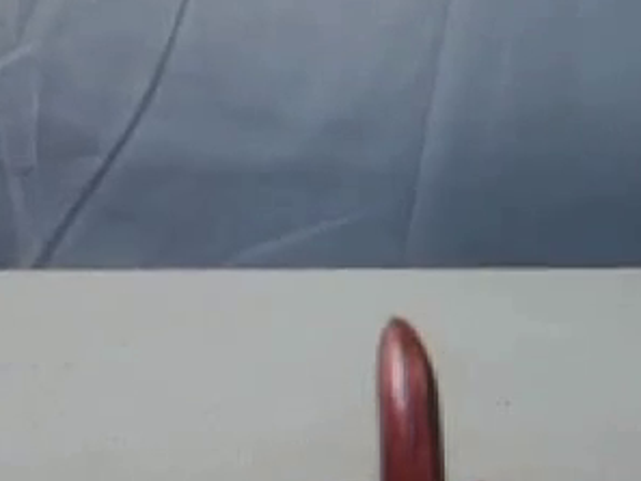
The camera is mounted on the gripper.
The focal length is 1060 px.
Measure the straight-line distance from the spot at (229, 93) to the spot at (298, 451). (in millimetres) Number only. 287
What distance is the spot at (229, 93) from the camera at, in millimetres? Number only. 654
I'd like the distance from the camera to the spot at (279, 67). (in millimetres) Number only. 653
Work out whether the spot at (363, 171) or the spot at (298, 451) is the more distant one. spot at (363, 171)
